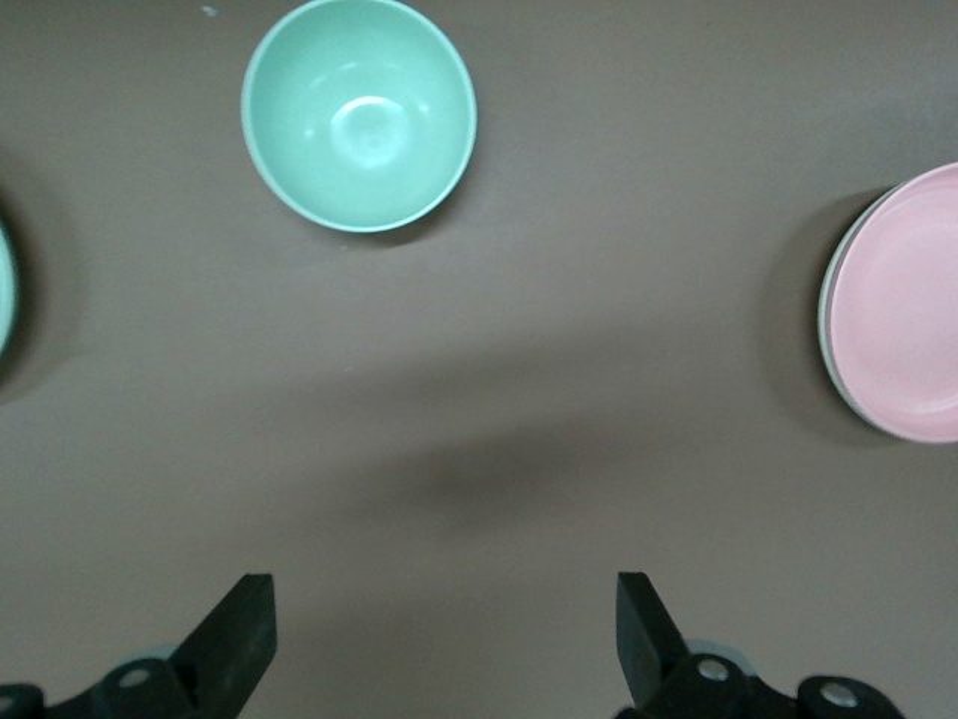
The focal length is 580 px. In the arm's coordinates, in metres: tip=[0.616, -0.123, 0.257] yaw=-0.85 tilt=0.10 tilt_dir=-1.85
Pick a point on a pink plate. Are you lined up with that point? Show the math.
Pink plate: pixel (889, 292)
Where the gripper would land: (449, 390)
Error right in the picture: about 0.326 m
Error up in the picture: about 0.062 m
Picture right, in the arm's axes = (cos(yaw), sin(yaw)) = (cos(-0.85), sin(-0.85)) = (0.660, -0.751)
Picture up, in the arm's axes = (-sin(yaw), cos(yaw)) = (0.751, 0.660)
Move = error right * picture right + error up * picture up = 0.326 * (0.660, -0.751) + 0.062 * (0.751, 0.660) = (0.262, -0.204) m
Goal = tip + move = (0.616, -0.123) + (0.262, -0.204) = (0.878, -0.327) m
Length of the move = sqrt(0.262^2 + (-0.204)^2) = 0.332 m
Lined up (within 0.02 m)? 0.332 >= 0.02, so no
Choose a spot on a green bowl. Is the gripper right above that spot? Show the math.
Green bowl: pixel (357, 89)
Where the gripper would land: (449, 390)
Error right in the picture: about -0.054 m
Error up in the picture: about 0.204 m
Picture right, in the arm's axes = (cos(yaw), sin(yaw)) = (cos(-0.85), sin(-0.85)) = (0.660, -0.751)
Picture up, in the arm's axes = (-sin(yaw), cos(yaw)) = (0.751, 0.660)
Move = error right * picture right + error up * picture up = -0.054 * (0.660, -0.751) + 0.204 * (0.751, 0.660) = (0.118, 0.175) m
Goal = tip + move = (0.616, -0.123) + (0.118, 0.175) = (0.734, 0.052) m
Length of the move = sqrt(0.118^2 + 0.175^2) = 0.211 m
Lined up (within 0.02 m)? 0.211 >= 0.02, so no
